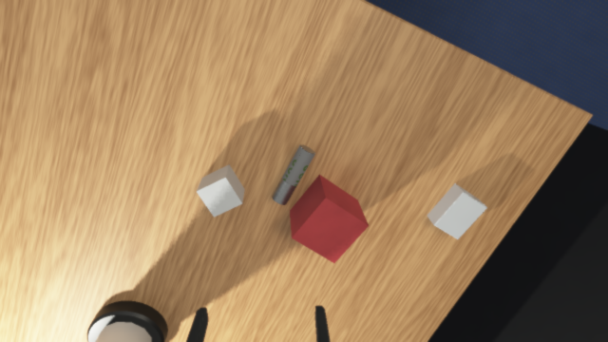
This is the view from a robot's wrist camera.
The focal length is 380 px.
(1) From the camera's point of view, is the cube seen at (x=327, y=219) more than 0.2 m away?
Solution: Yes.
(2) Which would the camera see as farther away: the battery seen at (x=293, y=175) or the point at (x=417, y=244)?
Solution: The point at (x=417, y=244).
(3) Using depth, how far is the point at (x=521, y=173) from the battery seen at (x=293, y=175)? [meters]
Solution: About 0.258 m.
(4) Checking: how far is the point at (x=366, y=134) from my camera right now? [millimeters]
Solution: About 394 mm.
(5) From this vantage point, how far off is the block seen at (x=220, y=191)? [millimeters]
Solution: About 372 mm.
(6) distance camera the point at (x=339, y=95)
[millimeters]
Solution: About 376 mm.
